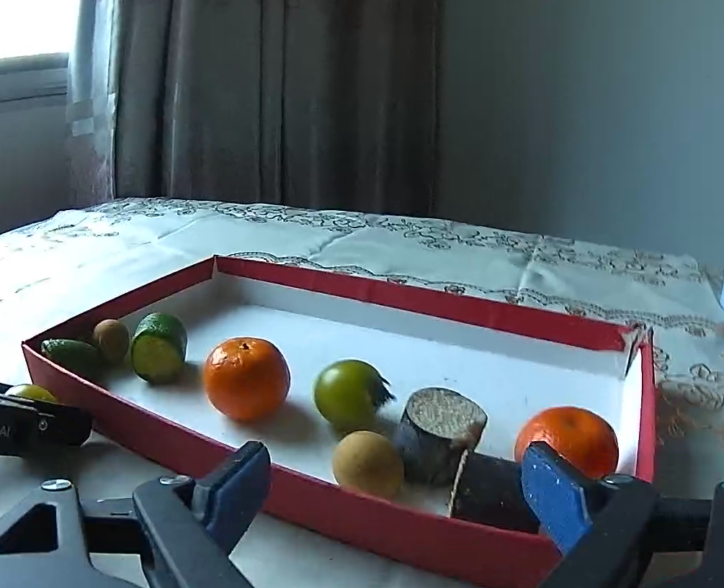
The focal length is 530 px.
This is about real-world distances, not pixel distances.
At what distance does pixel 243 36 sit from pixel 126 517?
1.053 meters

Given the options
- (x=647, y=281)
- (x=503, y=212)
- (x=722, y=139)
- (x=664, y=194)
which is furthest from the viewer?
(x=503, y=212)

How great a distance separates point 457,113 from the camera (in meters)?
1.338

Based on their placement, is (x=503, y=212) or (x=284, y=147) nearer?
(x=284, y=147)

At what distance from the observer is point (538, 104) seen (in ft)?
3.865

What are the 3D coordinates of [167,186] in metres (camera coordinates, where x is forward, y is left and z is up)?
(0.938, 0.358, 0.200)

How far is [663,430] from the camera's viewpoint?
0.255m

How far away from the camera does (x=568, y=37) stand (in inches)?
42.85

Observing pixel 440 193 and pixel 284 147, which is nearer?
pixel 284 147

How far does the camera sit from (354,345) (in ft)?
1.134

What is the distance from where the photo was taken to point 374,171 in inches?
53.14

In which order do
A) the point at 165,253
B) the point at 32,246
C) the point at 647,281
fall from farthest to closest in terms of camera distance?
the point at 32,246 > the point at 165,253 > the point at 647,281

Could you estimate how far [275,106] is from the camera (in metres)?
1.049

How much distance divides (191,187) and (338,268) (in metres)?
0.573

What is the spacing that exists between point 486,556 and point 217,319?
0.274 m

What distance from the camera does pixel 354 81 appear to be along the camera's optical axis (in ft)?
4.153

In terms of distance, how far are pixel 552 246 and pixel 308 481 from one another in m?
0.519

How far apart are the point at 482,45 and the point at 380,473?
128.9 centimetres

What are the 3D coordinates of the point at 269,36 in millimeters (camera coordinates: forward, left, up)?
(995, 193, 521)

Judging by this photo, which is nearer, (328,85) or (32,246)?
(32,246)

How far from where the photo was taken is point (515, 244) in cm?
61.1

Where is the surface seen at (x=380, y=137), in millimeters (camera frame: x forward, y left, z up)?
(1324, -42, 396)

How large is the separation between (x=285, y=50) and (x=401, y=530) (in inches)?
41.63
